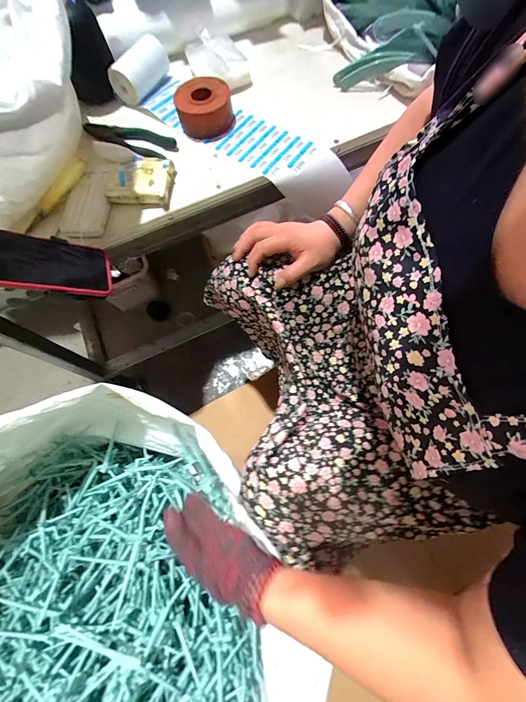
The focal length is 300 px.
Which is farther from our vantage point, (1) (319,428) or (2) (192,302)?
(2) (192,302)

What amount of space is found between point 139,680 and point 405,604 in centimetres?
44.1

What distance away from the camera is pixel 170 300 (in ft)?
3.705

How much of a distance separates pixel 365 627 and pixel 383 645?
18 mm

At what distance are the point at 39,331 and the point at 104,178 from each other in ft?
2.672

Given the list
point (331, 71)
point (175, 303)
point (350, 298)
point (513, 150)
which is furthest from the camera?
point (175, 303)

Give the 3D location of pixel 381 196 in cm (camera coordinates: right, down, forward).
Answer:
(10.8, -14.0, 27.7)

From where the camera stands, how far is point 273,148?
542 mm

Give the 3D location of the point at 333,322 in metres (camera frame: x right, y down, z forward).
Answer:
(0.106, -0.044, 0.458)

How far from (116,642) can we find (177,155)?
833mm

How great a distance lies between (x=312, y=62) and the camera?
626 mm

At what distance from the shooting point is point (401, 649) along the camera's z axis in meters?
0.242

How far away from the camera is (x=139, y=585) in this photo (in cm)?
54.7

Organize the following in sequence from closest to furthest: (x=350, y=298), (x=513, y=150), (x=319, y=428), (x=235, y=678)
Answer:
(x=513, y=150), (x=319, y=428), (x=350, y=298), (x=235, y=678)

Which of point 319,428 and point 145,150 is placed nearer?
point 319,428

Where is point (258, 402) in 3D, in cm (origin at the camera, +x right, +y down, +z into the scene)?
(-1.2, 14.5, 86.2)

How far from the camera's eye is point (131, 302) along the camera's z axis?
3.651 ft

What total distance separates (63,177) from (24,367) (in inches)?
33.24

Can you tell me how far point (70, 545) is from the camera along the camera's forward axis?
0.542 metres

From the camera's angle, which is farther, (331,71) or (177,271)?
(177,271)

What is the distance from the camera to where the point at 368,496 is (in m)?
0.337

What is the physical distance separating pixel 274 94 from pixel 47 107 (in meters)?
0.432

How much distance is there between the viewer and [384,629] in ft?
0.844
